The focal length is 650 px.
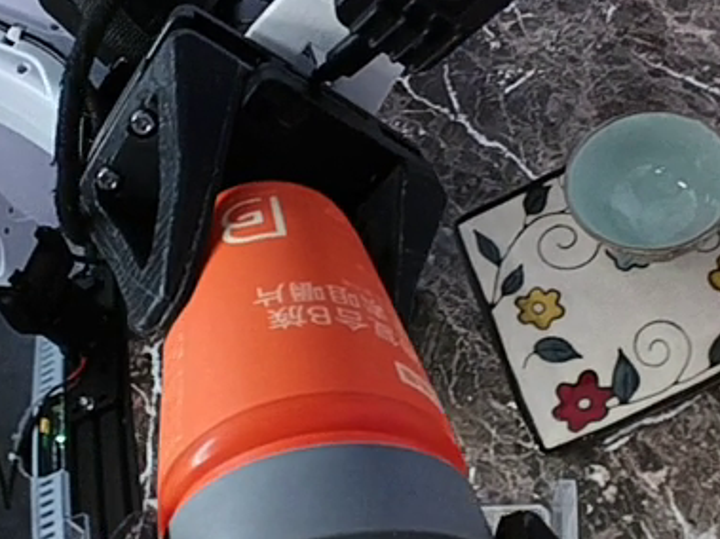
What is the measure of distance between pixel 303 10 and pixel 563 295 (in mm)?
319

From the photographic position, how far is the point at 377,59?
0.200 metres

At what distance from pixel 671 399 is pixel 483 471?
0.129m

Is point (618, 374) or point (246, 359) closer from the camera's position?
point (246, 359)

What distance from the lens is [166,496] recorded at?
91 millimetres

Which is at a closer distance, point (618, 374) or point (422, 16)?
point (422, 16)

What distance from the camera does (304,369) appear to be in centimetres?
9.8

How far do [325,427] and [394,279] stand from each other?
0.295 feet

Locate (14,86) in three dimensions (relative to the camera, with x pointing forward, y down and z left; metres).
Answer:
(0.287, -0.091, 0.175)

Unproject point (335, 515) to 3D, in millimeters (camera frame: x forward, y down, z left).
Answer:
(77, 31, 3)

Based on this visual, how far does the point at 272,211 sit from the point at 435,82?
0.542m

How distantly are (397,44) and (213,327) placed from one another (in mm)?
101

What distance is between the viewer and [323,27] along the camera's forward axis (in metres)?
0.191

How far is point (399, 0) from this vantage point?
0.163 m

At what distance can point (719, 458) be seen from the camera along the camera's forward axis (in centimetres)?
34.8

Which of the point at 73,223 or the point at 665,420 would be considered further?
the point at 665,420

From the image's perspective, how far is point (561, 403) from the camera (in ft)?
1.315

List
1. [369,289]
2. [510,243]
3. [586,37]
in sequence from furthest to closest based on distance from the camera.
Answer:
[586,37] → [510,243] → [369,289]

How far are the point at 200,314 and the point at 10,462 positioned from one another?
58.6cm

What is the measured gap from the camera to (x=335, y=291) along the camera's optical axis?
11.8 centimetres

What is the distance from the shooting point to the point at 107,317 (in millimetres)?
632

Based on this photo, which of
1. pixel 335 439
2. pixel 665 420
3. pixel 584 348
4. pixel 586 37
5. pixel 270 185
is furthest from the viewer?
pixel 586 37

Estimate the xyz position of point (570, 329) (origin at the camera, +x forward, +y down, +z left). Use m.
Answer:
(0.429, 0.042, -0.144)
